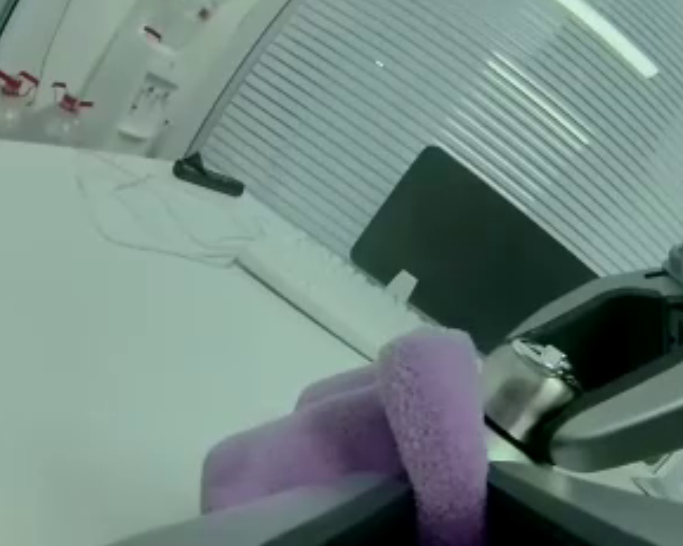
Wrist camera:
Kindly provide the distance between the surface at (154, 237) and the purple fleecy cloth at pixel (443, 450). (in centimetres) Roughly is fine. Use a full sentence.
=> The surface at (154, 237) and the purple fleecy cloth at pixel (443, 450) sit about 34 centimetres from each other.
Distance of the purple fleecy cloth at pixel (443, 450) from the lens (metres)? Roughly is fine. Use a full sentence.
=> The distance from the camera to the purple fleecy cloth at pixel (443, 450) is 0.09 metres.
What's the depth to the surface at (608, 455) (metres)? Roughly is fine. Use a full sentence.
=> The camera sees the surface at (608, 455) at a depth of 0.09 metres.
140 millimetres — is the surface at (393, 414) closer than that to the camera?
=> yes
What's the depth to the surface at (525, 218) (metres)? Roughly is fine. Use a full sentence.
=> Looking through the camera, the surface at (525, 218) is about 0.53 metres away.
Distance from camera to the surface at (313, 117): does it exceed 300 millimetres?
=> yes
